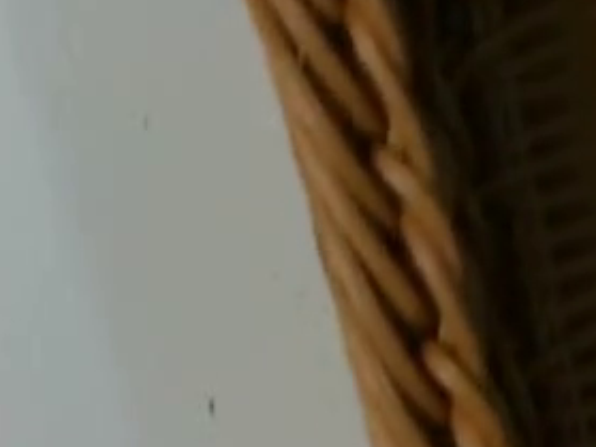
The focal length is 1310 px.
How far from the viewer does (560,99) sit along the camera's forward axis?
212mm

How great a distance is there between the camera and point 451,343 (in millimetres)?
167

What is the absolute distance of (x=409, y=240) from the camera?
16.8cm

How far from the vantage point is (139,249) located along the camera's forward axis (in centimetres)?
21.3

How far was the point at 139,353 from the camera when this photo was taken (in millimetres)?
212

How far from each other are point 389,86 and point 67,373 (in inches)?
3.02

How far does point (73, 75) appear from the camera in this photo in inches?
8.40

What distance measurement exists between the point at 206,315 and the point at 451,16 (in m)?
0.061

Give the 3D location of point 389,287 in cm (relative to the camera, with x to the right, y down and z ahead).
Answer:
(1.2, 0.8, 16.8)

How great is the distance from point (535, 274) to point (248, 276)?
0.150 ft

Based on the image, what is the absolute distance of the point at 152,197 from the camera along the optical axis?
0.701 ft

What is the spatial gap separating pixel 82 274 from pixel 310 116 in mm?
60

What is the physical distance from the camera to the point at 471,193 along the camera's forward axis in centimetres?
20.8

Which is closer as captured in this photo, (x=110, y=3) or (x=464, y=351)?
(x=464, y=351)

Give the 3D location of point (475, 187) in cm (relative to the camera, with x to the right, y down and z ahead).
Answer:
(2.8, -0.6, 20.9)

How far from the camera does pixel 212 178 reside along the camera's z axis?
215 millimetres

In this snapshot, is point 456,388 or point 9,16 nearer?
point 456,388

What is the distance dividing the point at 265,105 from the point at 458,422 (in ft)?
0.233

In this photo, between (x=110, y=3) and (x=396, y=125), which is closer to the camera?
(x=396, y=125)

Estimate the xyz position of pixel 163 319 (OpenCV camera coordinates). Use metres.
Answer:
(-0.022, 0.016, 0.213)

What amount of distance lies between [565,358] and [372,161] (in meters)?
0.061
